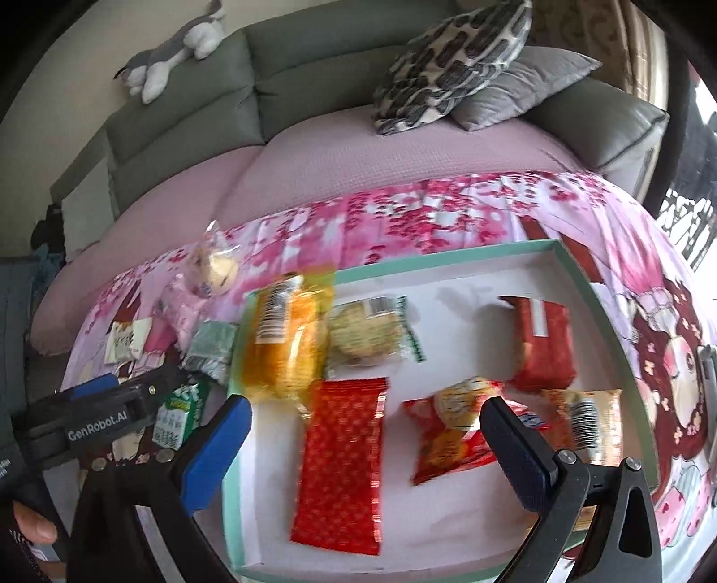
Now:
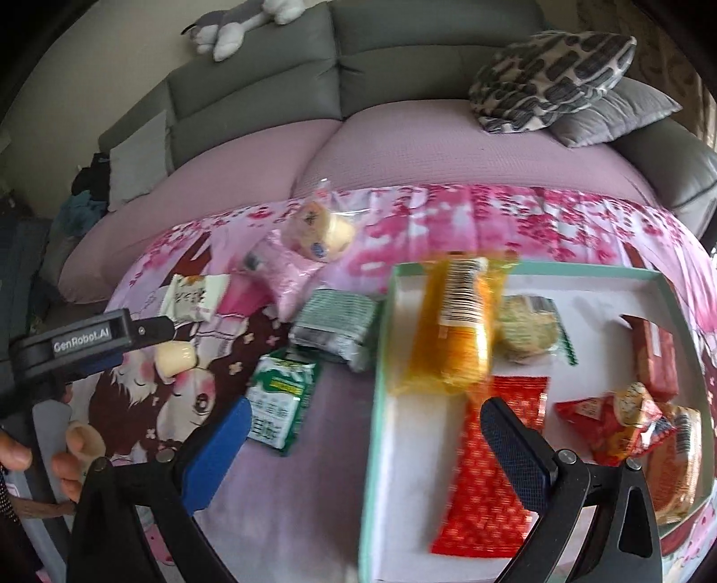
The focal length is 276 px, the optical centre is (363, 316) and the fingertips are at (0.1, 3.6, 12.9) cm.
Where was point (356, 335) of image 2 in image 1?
[221, 357]
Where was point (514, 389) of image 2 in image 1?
[350, 392]
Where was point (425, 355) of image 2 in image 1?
[249, 370]
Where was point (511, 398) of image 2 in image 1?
[345, 401]
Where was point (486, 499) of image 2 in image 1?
[327, 495]
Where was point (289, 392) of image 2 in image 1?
[181, 408]
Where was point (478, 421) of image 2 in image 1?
[314, 424]
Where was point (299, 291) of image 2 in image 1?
[192, 325]
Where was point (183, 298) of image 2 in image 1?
[120, 342]
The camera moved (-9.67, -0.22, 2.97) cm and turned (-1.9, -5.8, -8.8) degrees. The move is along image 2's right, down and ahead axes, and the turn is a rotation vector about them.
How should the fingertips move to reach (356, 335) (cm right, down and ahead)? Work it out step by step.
Match in image 1: (221, 357)
Lens distortion: too large to triangulate
Depth ≈ 18.9 cm
Right of the camera = (x - centre x) × depth / focal length = (356 - 363) × 18.9 / 276 = -0.5 cm
Down from the camera = (y - centre y) × depth / focal length = (335 - 316) × 18.9 / 276 = 1.3 cm
Offset = (right, down, depth) - fingertips = (-0.5, 1.3, 18.9) - (0.1, 3.6, 12.9) = (-0.6, -2.3, 6.0) cm
Between the fingers? no
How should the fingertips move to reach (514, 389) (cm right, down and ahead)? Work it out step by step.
Match in image 1: (350, 392)
Lens distortion: too large to triangulate
Depth ≈ 15.3 cm
Right of the camera ≈ 9.6 cm
Down from the camera ≈ 4.7 cm
Offset = (right, down, depth) - fingertips = (9.6, 4.7, 15.3) - (0.1, 3.6, 12.9) = (9.5, 1.1, 2.4) cm
Between the fingers? no
